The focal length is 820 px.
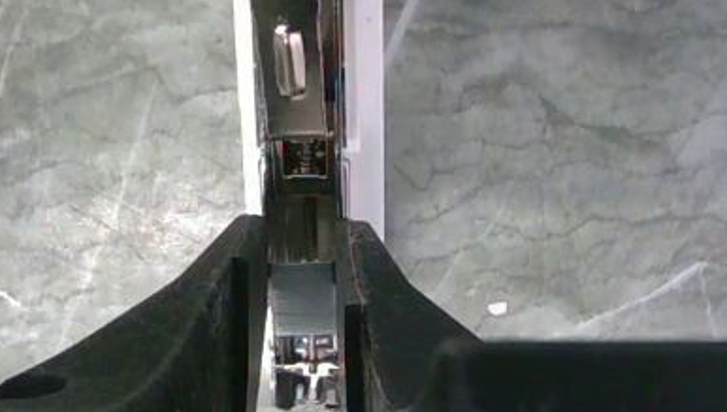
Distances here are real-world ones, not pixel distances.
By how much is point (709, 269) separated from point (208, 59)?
0.396ft

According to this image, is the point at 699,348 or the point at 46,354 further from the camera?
the point at 46,354

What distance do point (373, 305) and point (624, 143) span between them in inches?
3.84

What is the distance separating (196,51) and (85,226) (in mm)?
51

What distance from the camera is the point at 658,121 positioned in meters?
0.17

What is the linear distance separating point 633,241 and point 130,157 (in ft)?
0.38

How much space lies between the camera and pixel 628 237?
18.5cm

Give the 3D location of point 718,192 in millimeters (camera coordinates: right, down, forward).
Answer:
(77, -3, 180)

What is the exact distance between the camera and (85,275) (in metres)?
0.19

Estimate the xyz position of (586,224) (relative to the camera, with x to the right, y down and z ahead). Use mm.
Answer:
(49, 4, 184)

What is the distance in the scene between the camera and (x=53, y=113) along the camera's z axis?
18.0 centimetres

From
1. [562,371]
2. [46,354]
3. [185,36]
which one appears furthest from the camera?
[46,354]

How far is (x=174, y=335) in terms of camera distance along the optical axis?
0.09 m

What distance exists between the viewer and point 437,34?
0.557ft

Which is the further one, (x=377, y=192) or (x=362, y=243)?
(x=377, y=192)

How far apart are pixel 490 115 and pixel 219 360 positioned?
96 mm

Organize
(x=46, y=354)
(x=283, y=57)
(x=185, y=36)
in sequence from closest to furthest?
(x=283, y=57)
(x=185, y=36)
(x=46, y=354)

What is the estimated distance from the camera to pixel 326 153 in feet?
0.45

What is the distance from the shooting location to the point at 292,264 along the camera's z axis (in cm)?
14.5

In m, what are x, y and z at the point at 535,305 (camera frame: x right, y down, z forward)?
(0.039, 0.023, 0.192)

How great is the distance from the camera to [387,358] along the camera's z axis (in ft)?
0.27

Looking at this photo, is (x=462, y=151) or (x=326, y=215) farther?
(x=462, y=151)

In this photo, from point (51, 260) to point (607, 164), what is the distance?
13.0 cm
